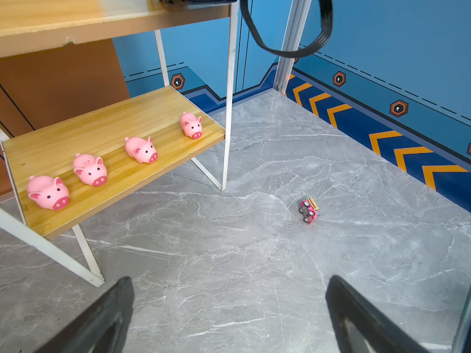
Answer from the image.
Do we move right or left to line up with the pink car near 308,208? right
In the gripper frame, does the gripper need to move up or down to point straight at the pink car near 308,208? down
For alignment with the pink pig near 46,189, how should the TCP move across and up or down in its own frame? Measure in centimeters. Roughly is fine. left 21, then down 3
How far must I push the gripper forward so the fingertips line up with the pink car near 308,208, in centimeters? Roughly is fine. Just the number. 29
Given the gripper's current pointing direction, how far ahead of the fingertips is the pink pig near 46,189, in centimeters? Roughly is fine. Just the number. 14
